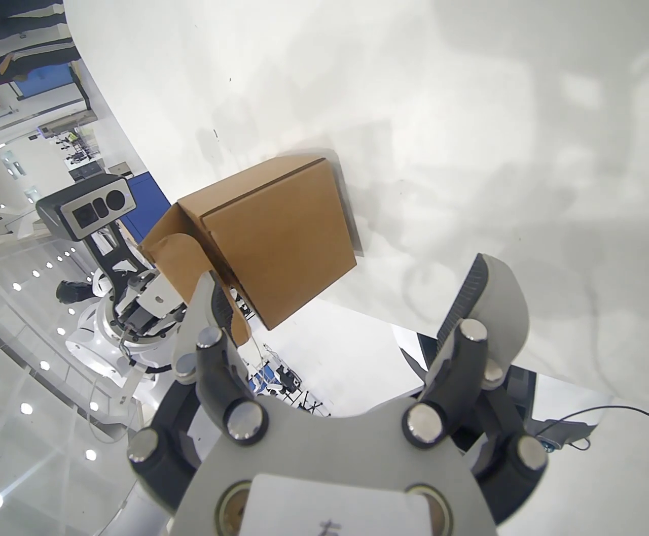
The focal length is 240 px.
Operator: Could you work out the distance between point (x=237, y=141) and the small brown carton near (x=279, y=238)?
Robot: 137 millimetres.
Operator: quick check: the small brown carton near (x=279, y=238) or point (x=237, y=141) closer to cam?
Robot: The small brown carton near (x=279, y=238).
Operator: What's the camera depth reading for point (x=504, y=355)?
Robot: 76 millimetres.
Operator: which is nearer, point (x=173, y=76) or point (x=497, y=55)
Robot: Point (x=497, y=55).
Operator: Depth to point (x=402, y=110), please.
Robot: 110 millimetres.
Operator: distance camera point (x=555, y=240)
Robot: 99 millimetres.
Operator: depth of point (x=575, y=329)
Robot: 112 millimetres.
